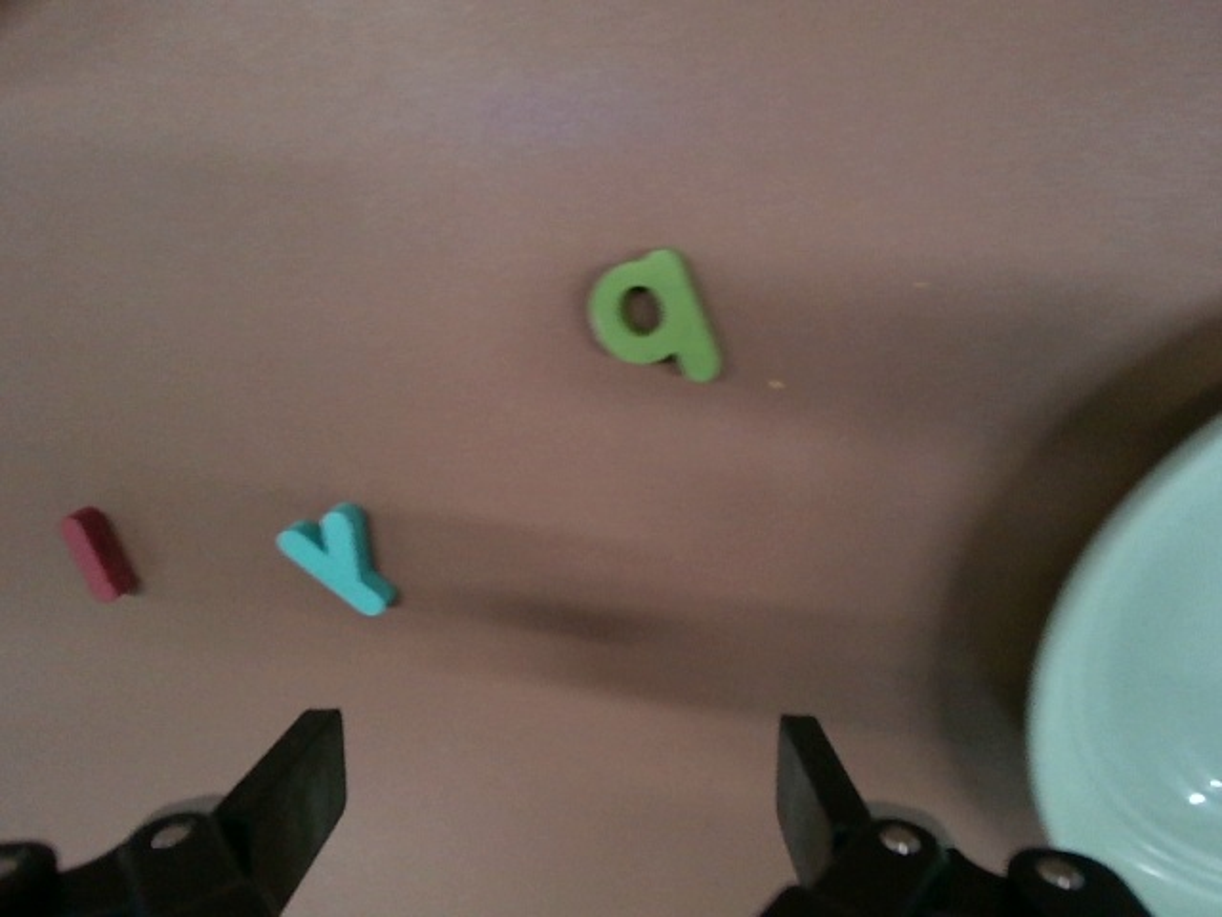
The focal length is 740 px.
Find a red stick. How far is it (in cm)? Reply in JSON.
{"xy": [98, 553], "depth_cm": 21.5}
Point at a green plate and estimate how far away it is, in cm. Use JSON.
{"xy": [1148, 707], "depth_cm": 19.4}
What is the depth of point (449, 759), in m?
0.235
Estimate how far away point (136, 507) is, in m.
0.215
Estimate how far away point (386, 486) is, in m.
0.203
